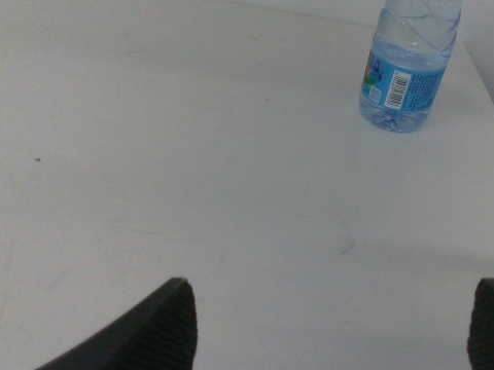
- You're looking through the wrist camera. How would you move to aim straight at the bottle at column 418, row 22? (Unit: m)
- 0.078 meters right, then 0.068 meters up.
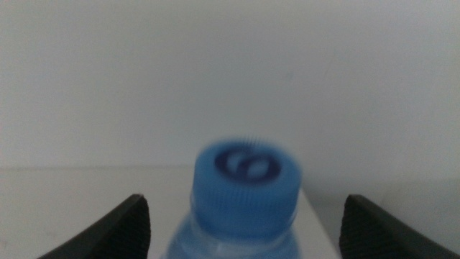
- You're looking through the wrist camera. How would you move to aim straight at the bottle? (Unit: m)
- 0.001 meters left, then 0.106 meters down.
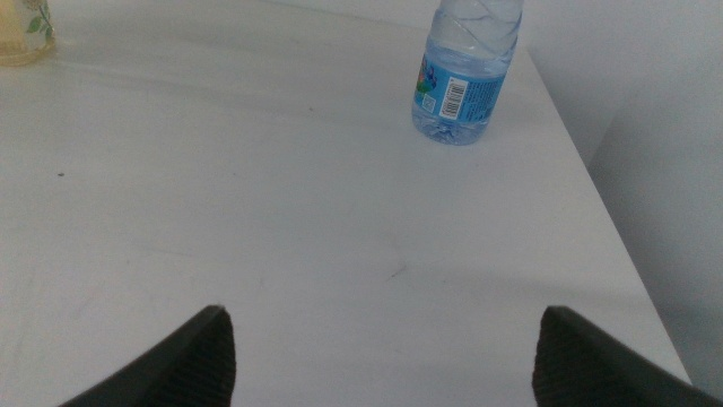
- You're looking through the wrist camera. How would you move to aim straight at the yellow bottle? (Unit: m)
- 0.265 meters left, then 0.066 meters up.
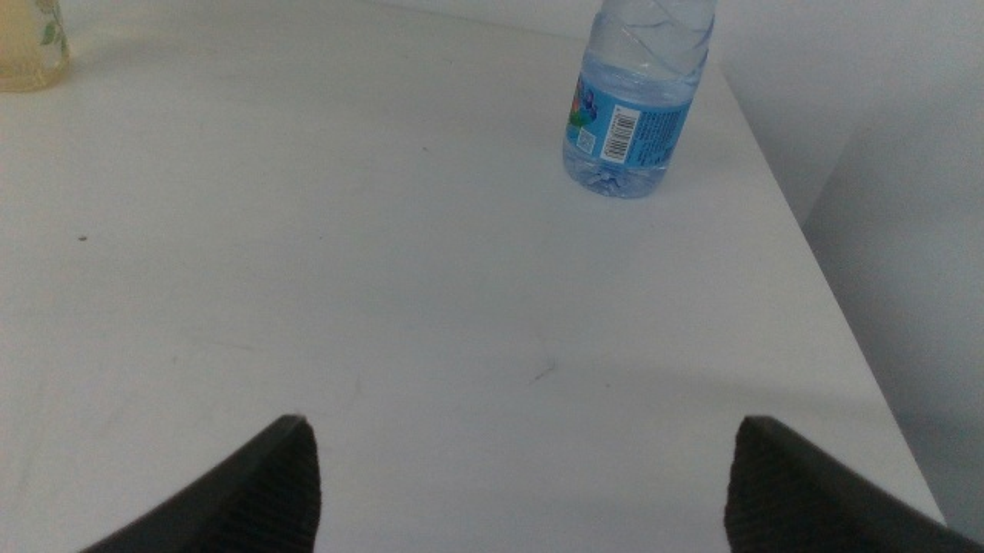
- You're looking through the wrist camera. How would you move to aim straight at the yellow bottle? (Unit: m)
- 0.264 meters left, then 0.069 meters up.
